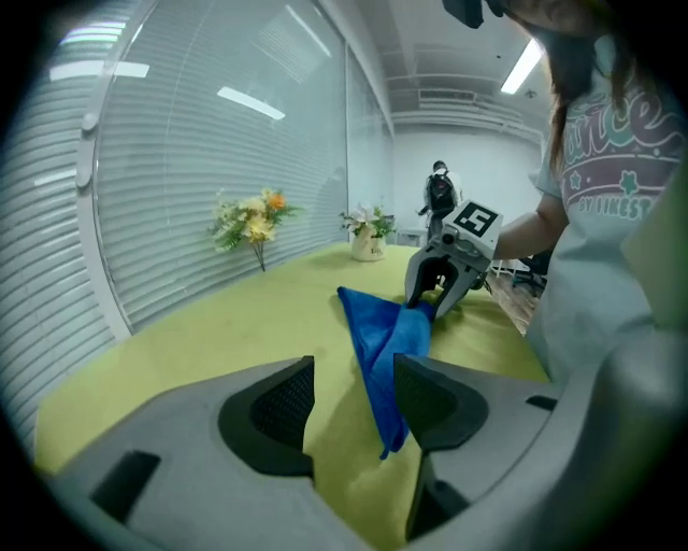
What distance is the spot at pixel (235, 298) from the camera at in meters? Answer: 0.30 m, roughly.
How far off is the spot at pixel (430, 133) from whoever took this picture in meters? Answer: Somewhere near 2.18 m.
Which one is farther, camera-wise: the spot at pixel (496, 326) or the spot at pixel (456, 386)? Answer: The spot at pixel (496, 326), it's more distant.
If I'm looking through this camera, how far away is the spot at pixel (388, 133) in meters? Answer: 2.04 m.
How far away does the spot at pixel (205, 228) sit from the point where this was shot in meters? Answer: 0.29 m.
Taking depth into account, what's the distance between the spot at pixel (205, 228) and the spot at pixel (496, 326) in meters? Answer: ~0.60 m
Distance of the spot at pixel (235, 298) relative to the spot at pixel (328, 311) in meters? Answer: About 0.21 m.
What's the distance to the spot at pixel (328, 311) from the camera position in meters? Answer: About 0.27 m.
